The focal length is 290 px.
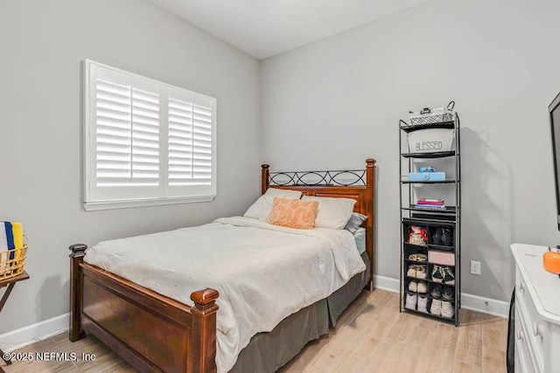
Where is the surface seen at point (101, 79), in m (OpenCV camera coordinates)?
(-1.48, -0.88, 2.39)

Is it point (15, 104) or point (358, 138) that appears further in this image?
point (358, 138)

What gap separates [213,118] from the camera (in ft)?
11.1

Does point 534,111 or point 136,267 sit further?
point 534,111

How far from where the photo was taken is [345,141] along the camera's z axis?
3297 mm

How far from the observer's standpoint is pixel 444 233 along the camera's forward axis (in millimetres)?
2371

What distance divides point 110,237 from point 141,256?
3.27 ft

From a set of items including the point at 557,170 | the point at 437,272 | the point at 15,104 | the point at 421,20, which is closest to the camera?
the point at 557,170

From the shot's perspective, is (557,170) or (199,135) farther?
(199,135)

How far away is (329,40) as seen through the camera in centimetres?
343

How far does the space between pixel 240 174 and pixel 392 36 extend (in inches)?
91.6

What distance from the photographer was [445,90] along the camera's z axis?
269 centimetres

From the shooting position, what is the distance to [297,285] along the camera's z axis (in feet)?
6.02

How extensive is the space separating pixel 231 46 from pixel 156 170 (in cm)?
192

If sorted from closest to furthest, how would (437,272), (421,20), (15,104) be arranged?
(15,104), (437,272), (421,20)

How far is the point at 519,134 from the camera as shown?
2359 mm

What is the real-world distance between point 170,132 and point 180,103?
34cm

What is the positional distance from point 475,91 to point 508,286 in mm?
1696

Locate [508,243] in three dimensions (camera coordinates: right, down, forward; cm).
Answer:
(191, 48, 242)

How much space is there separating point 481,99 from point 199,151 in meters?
2.77

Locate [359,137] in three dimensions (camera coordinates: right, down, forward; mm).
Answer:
(874, -541, 3195)

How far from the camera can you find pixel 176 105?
2.99 metres

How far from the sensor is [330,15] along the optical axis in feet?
9.82
